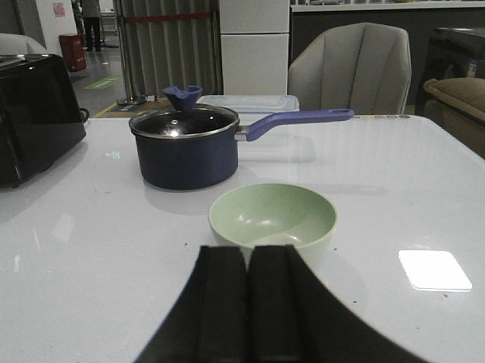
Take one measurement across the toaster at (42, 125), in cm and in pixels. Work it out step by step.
Physical size: about 20.3 cm
Edges: (42, 54), (42, 170)
Size in pixels = 170 - 54 = 116 px
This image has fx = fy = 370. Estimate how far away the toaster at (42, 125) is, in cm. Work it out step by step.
Depth = focal length * physical size / size in pixels = 370 * 20.3 / 116 = 64.8 cm
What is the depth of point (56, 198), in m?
0.560
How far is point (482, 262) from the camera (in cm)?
40.4
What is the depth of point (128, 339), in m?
0.325
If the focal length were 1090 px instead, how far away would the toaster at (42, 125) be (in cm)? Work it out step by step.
Depth = focal length * physical size / size in pixels = 1090 * 20.3 / 116 = 190.8 cm
